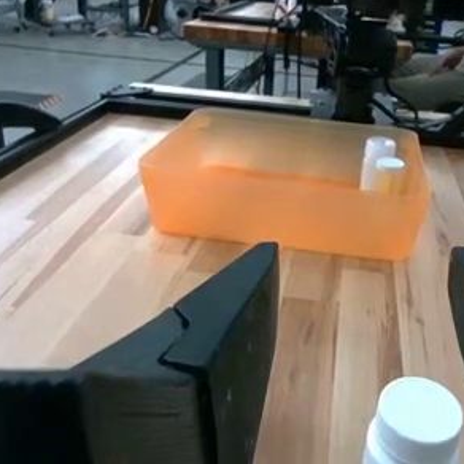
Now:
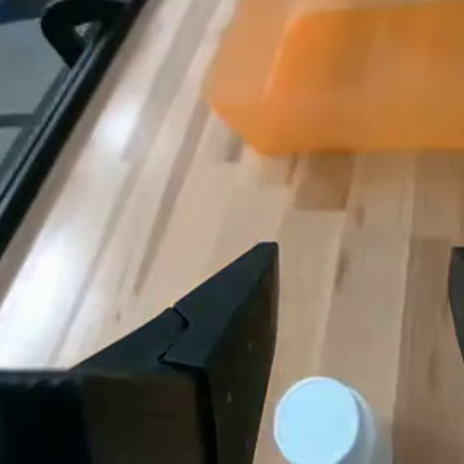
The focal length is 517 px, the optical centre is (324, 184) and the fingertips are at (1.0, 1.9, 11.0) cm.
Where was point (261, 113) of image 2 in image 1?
[185, 186]
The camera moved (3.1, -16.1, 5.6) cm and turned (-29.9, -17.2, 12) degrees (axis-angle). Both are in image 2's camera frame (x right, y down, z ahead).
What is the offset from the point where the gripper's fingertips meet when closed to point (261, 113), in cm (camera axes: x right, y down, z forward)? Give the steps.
Match in image 1: (185, 186)
Lens distortion: small
Without the rotation = (185, 186) rotated by (29.9, 17.2, -12) degrees = (311, -88)
Parallax in y = -88 - 113 = -201 px
Pixels from centre = -88 - 184 = -272 px
Depth = (focal length * move down - pixels from centre * move ahead) / parallax = (517 * (-16.1) - (-272) * 5.6) / (-201) = (-8323.7 - (-1523.2)) / (-201) = -6800.5 / (-201) = 33.8 cm
Right of the camera = (x - centre x) * depth / focal length = (261 - 324) * 33.8 / 517 = -4.1 cm
Down from the camera = (y - centre y) * depth / focal length = (113 - 184) * 33.8 / 517 = -4.6 cm
Offset = (right, down, depth) - fingertips = (-4.1, -4.6, 33.8) - (1.0, 1.9, 11.0) = (-5.1, -6.5, 22.8) cm
If I closed now, would that point be between the fingertips? no
